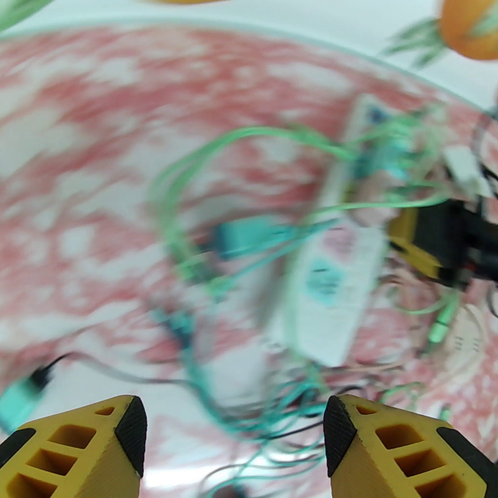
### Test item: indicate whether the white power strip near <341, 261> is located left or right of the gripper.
right

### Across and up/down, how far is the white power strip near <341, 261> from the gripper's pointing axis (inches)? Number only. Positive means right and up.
(4.2, -2.0)

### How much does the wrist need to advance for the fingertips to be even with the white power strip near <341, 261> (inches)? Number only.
6.9

